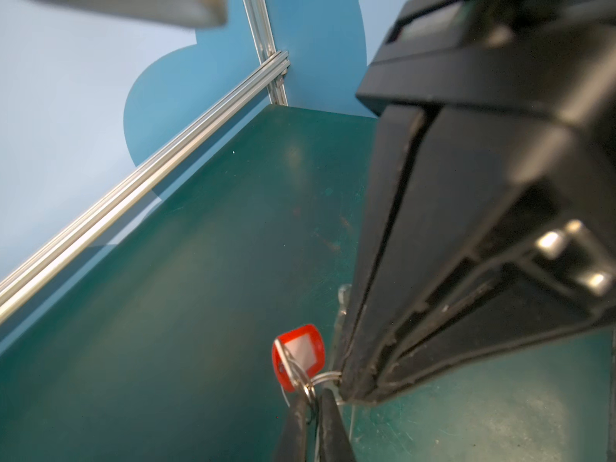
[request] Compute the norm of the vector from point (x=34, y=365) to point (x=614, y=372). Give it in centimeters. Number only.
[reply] 72.8
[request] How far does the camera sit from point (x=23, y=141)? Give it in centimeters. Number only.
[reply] 36.7
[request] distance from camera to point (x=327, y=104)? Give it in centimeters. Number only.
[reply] 67.7
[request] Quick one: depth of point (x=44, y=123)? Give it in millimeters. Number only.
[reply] 380
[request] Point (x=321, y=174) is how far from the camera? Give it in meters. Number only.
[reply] 0.516
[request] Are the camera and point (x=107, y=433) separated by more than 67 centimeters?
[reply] no
